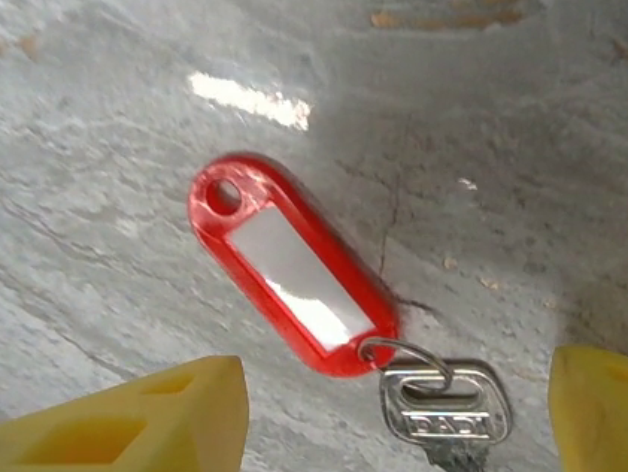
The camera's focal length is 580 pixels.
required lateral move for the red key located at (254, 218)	left
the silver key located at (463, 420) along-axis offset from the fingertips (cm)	1.1
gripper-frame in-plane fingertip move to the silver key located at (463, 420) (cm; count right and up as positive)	[1.3, -2.2]
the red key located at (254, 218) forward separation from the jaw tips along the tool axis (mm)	21
